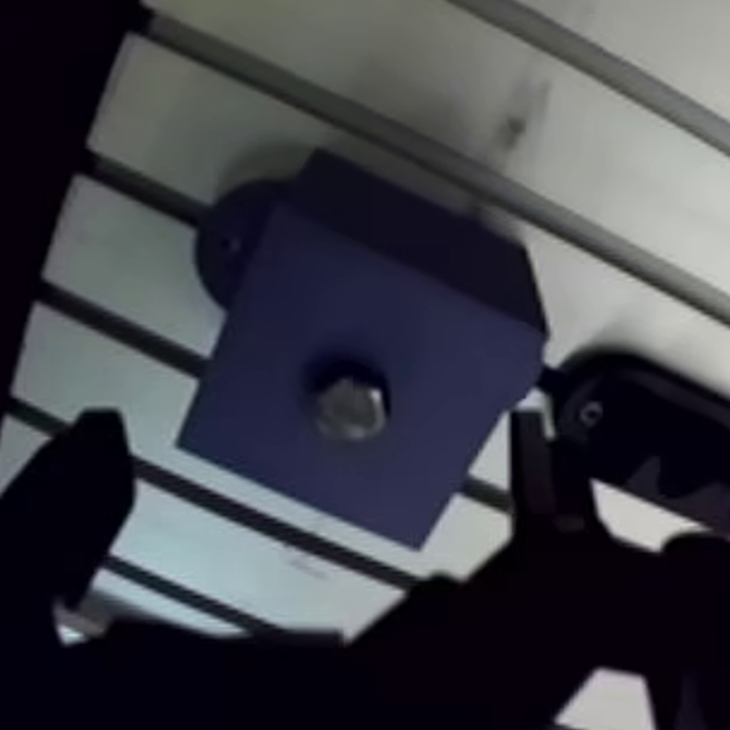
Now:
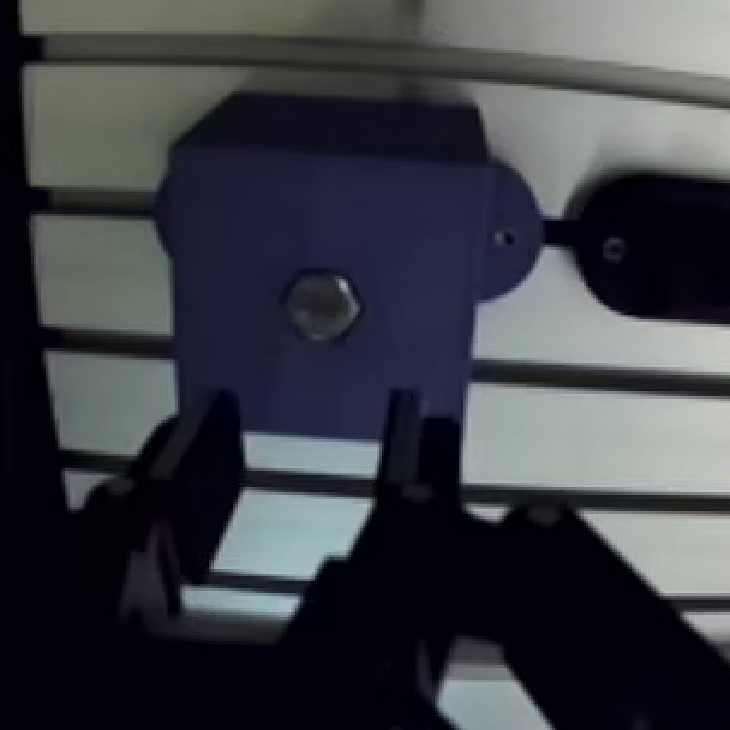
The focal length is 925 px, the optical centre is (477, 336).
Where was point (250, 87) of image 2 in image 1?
[336, 150]
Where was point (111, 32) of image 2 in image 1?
[223, 39]
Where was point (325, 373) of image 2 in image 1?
[330, 449]
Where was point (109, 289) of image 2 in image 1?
[122, 272]
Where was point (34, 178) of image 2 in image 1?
[93, 142]
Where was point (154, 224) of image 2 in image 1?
[196, 235]
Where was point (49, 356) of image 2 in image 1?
[36, 307]
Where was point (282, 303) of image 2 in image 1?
[315, 390]
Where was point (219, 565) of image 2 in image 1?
[115, 553]
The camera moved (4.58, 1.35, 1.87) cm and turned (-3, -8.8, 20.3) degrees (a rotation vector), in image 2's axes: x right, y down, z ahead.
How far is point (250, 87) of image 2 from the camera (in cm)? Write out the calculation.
Match in image 1: (336, 150)
Lens distortion: too large to triangulate
Depth by eye ~ 26.4 cm
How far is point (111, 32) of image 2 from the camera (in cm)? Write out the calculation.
Match in image 1: (223, 39)
Lens distortion: too large to triangulate
Depth by eye ~ 26.1 cm
